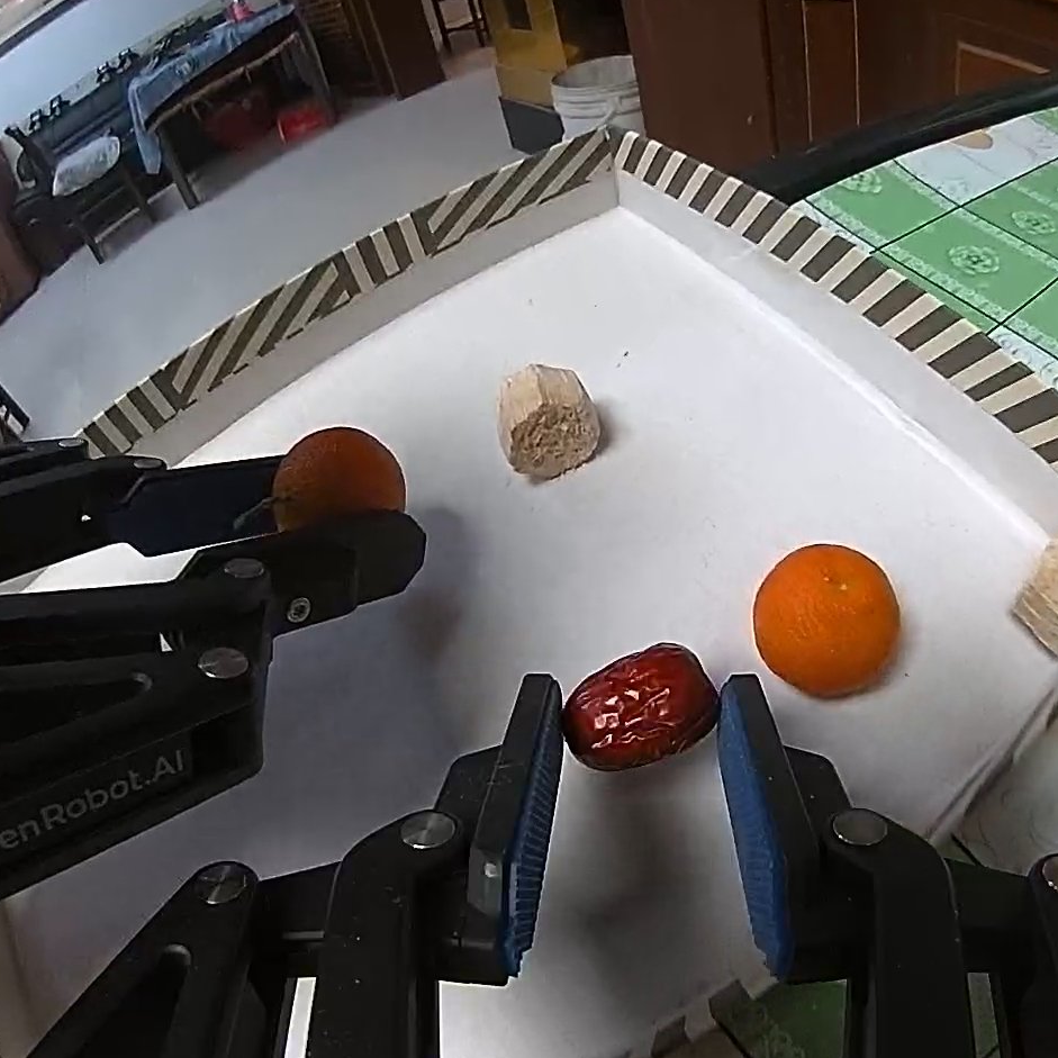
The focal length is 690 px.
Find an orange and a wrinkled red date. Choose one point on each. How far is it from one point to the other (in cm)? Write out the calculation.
Orange: pixel (824, 608), depth ~ 12.9 cm
Wrinkled red date: pixel (650, 705), depth ~ 11.5 cm
Difference in the image plane ~ 3.7 cm
Depth difference = 12.9 - 11.5 = 1.4 cm
Straight-line distance = sqrt(difference in the image plane**2 + depth difference**2) = sqrt(3.7**2 + 1.4**2) = 4.0 cm
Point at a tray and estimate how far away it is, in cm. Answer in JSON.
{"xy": [775, 410], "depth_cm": 18.5}
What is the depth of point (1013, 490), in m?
0.155
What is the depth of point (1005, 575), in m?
0.150
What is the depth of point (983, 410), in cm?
15.4
